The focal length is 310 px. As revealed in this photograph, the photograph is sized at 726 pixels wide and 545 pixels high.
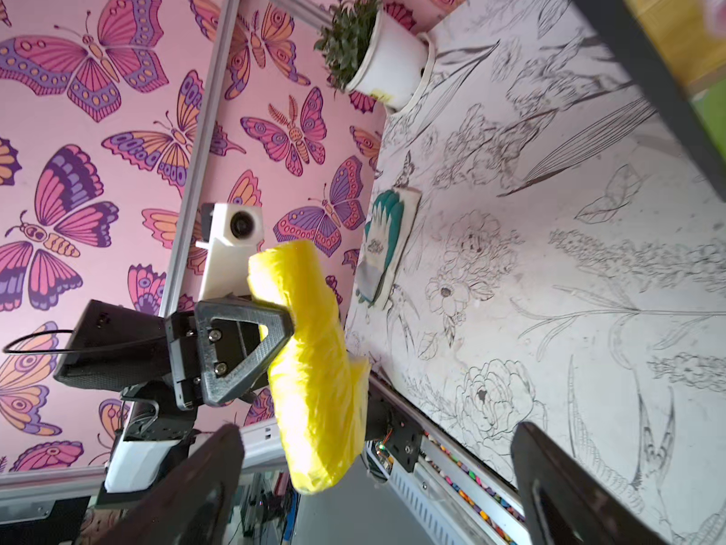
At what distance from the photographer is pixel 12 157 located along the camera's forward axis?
1.805ft

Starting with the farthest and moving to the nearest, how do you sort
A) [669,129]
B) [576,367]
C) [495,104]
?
[495,104], [576,367], [669,129]

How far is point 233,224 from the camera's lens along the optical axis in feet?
0.811

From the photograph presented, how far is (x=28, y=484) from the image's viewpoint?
0.605 metres

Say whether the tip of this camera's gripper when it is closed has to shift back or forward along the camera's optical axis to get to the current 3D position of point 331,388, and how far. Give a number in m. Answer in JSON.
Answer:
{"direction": "forward", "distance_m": 0.096}

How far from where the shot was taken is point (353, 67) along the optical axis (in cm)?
59.5

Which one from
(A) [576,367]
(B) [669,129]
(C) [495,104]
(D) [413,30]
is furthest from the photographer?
(D) [413,30]

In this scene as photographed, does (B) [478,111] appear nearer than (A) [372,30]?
Yes

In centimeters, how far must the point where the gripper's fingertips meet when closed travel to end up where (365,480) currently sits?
60.2

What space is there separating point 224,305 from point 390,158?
1.964ft

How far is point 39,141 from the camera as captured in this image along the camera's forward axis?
22.13 inches

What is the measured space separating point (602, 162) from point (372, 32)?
0.463 m

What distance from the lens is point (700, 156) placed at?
0.182 meters

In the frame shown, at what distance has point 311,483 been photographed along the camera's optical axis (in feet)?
0.605

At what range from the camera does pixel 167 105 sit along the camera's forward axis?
633 millimetres

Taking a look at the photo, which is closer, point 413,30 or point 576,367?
point 576,367

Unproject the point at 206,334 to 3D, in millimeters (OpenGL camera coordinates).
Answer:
(-106, -39, -213)

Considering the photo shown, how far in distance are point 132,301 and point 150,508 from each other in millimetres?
718

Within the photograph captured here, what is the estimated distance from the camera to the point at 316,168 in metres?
0.784

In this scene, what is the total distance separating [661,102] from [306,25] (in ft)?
2.652

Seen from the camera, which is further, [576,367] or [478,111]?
[478,111]

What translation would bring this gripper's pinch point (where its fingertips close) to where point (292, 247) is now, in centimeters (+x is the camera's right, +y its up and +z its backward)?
(-4.8, 6.4, -9.7)

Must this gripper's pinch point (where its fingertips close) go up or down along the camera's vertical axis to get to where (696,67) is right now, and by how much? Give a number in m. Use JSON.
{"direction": "up", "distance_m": 0.140}

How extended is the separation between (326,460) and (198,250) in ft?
2.040

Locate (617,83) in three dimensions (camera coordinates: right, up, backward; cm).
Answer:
(27.9, 19.2, -31.9)

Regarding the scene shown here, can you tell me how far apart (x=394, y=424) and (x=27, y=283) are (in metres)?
0.700

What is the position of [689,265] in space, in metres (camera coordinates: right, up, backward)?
(0.280, 0.006, -0.251)
